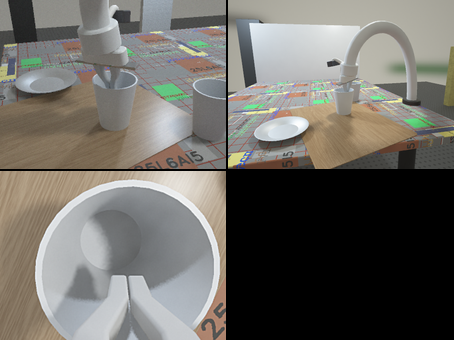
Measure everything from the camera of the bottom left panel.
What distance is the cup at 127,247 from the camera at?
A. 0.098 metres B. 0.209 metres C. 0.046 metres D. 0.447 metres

B. 0.209 metres

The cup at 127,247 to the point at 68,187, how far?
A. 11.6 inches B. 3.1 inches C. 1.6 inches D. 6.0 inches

B. 3.1 inches

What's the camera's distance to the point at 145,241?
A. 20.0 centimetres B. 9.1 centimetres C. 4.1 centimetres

A. 20.0 centimetres

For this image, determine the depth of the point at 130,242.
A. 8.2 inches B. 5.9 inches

A. 8.2 inches

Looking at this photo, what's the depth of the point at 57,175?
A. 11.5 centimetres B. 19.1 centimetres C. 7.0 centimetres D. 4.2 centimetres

B. 19.1 centimetres

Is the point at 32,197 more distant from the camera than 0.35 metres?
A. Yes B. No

B. No

